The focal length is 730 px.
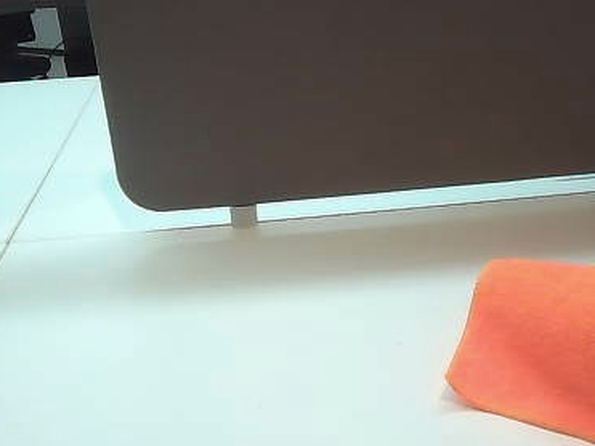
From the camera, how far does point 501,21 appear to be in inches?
23.25

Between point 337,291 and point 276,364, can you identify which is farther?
point 337,291

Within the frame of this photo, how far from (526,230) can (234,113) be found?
0.258 m

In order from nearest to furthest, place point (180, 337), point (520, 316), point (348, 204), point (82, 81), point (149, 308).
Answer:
point (520, 316), point (180, 337), point (149, 308), point (348, 204), point (82, 81)

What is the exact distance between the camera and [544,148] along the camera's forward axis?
639mm

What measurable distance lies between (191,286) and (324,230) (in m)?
0.140

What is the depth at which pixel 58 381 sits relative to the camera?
427 mm

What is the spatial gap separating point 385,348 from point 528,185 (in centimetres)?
32.3

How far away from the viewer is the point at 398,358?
0.434 meters

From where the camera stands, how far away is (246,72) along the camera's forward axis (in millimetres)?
580

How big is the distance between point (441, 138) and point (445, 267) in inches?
5.15

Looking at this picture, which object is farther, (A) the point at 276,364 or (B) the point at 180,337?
(B) the point at 180,337

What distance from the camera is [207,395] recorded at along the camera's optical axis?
0.407 m

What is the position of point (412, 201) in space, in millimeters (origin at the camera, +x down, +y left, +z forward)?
(-20, -106, 672)

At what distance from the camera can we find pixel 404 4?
57.6 centimetres

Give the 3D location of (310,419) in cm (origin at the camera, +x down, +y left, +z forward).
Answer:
(10.5, -0.7, 38.2)

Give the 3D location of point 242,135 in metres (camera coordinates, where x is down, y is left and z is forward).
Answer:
(-0.071, 0.045, 0.600)

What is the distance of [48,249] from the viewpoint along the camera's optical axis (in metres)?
0.607

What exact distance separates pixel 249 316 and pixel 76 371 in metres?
0.117

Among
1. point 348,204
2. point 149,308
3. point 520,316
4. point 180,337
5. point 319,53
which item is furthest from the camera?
point 348,204

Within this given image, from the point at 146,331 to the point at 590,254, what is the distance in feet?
1.099

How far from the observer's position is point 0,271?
57.1cm

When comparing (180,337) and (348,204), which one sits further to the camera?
(348,204)
